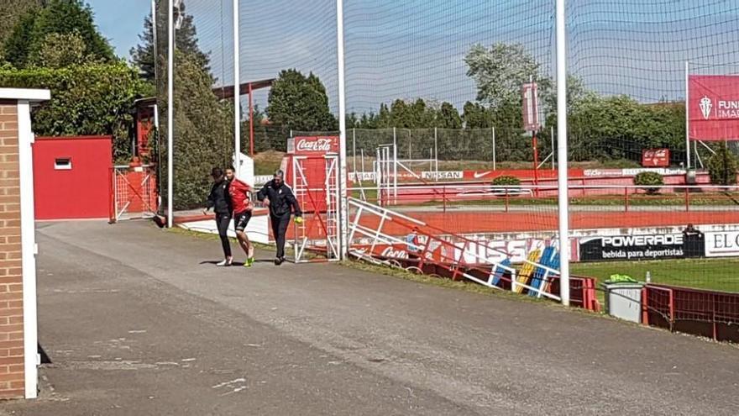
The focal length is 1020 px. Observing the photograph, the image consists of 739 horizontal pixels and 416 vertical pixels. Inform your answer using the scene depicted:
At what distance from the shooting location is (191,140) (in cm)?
3023

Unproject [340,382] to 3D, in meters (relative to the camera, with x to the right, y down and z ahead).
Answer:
(-0.24, 1.43, 8.33)

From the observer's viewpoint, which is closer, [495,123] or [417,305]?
[417,305]

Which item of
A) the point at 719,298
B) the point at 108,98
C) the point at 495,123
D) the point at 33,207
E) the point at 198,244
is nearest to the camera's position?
the point at 33,207

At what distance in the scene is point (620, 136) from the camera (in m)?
14.5

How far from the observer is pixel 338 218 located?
19.3 meters

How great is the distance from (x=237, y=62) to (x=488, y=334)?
58.8 ft

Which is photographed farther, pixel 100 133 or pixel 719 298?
pixel 100 133

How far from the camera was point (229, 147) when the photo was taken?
29.2m

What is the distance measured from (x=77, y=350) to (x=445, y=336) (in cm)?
373

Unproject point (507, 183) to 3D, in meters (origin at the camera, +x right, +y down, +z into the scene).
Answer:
(3.31, -0.58, 24.30)

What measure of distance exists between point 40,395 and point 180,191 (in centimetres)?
2260

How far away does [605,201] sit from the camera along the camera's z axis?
95.9ft

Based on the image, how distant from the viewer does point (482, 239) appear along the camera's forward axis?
26891mm

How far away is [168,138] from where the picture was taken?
98.4 feet

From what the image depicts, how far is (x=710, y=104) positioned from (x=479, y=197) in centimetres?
1547

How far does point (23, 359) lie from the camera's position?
25.1ft

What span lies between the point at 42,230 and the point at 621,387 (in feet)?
78.9

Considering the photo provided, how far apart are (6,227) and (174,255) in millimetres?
13161

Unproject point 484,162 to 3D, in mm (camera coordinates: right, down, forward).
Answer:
(2664, -1046, 23422)

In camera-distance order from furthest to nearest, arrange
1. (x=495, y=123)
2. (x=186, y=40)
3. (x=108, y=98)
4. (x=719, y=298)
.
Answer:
(x=108, y=98) > (x=186, y=40) > (x=495, y=123) > (x=719, y=298)

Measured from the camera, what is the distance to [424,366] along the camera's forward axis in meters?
9.00
